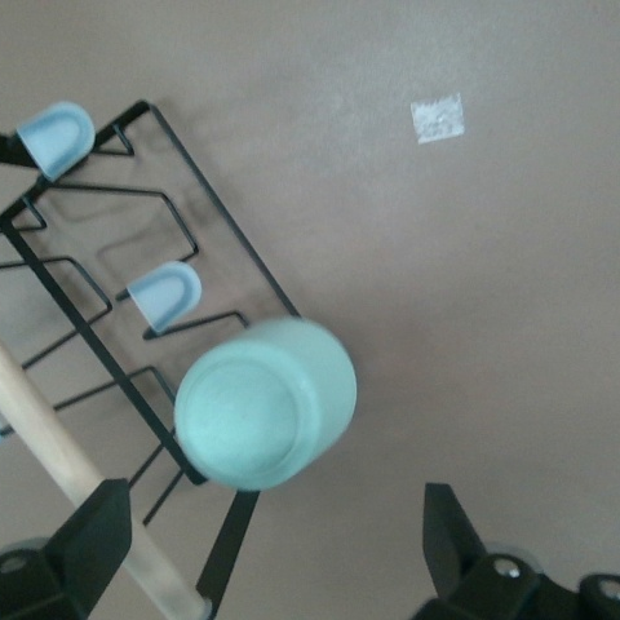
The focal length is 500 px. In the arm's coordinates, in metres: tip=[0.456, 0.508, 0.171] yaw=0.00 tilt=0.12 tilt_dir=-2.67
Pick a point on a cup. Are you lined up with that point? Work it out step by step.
Cup: pixel (265, 402)
Where the gripper would land: (302, 426)
Offset right in the picture ≈ -0.017 m
Offset up in the picture ≈ 0.009 m
Picture right, in the arm's axes = (cos(yaw), sin(yaw)) = (cos(0.00), sin(0.00)) = (1.000, 0.000)
Picture up, in the arm's axes = (-sin(yaw), cos(yaw)) = (0.000, 1.000)
Move = offset right × picture right + offset up × picture up = -0.017 × (1.000, 0.000) + 0.009 × (0.000, 1.000) = (-0.017, 0.009) m
Target = tip + move = (0.456, 0.508) + (-0.017, 0.009) = (0.439, 0.517) m
Distance to move = √((-0.017)² + 0.009²) = 0.019 m
Lined up (within 0.02 m)? 0.019 < 0.02, so yes
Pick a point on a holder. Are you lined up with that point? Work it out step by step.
Holder: pixel (97, 341)
Where the gripper would land: (302, 426)
Offset right in the picture ≈ -0.155 m
Offset up in the picture ≈ 0.010 m
Picture right, in the arm's axes = (cos(yaw), sin(yaw)) = (cos(0.00), sin(0.00)) = (1.000, 0.000)
Picture up, in the arm's axes = (-sin(yaw), cos(yaw)) = (0.000, 1.000)
Move = offset right × picture right + offset up × picture up = -0.155 × (1.000, 0.000) + 0.010 × (0.000, 1.000) = (-0.155, 0.010) m
Target = tip + move = (0.456, 0.508) + (-0.155, 0.010) = (0.301, 0.518) m
Distance to move = √((-0.155)² + 0.010²) = 0.155 m
Lined up (within 0.02 m)? 0.155 ≥ 0.02, so no
